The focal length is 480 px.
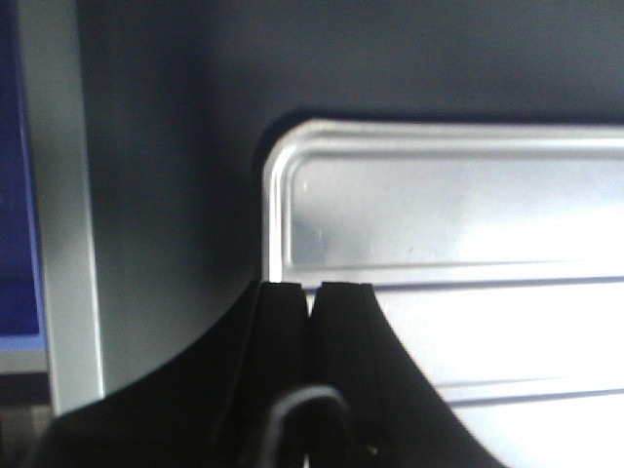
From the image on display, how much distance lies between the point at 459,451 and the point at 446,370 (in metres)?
0.116

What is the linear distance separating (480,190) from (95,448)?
141 mm

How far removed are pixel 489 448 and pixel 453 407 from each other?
0.84 inches

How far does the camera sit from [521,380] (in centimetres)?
17.5

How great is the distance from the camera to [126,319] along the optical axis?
0.155m

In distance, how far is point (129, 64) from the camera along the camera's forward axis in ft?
0.467

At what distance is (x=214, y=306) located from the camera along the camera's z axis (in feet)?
0.522

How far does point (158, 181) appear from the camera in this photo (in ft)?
0.494

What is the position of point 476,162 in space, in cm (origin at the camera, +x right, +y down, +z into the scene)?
(5.9, -1.7, 16.1)

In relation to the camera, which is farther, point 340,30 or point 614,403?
point 614,403

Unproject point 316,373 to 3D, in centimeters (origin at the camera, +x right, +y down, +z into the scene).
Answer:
(0.3, 2.8, 8.3)

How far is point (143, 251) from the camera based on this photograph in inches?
6.02

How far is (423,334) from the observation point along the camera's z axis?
16.9 centimetres

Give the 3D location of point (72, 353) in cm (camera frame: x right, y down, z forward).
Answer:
(-6.9, 4.3, 14.8)

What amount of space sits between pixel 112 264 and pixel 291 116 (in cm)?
7.2

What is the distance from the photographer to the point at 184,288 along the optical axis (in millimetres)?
157

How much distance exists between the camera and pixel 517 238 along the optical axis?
0.549ft

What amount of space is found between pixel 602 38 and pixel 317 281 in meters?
0.124

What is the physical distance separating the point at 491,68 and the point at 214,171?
0.311 ft
